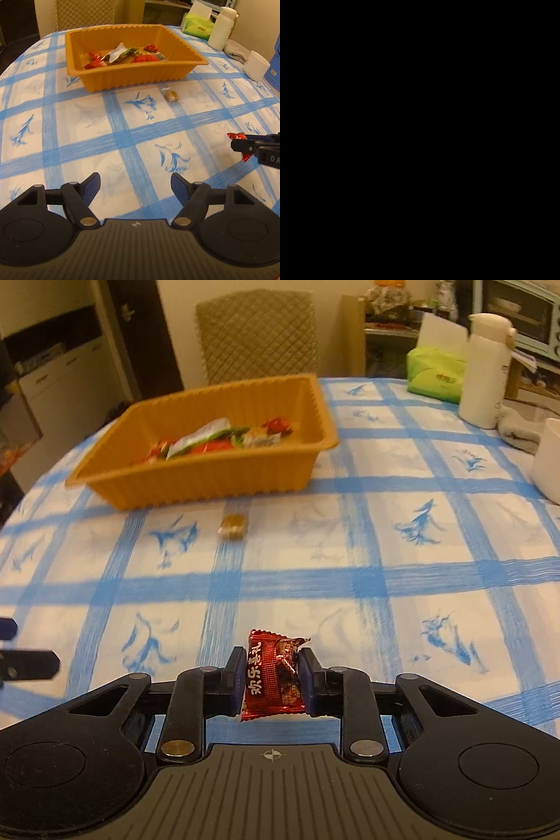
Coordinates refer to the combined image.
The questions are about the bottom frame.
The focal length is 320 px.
How far into the scene is the chair seen at x=258, y=336, counting from the camera (mm)? Just the number. 970
How far into the scene is pixel x=159, y=385, counting from the camera (mm)? Just the number. 2743
How far into the scene is the red wrapped candy seen at x=273, y=676, counting from the camera (mm)? Just the number. 130
How far into the scene is the green tissue pack seen at x=436, y=373, counting from the camera (mm)? Just the number. 440
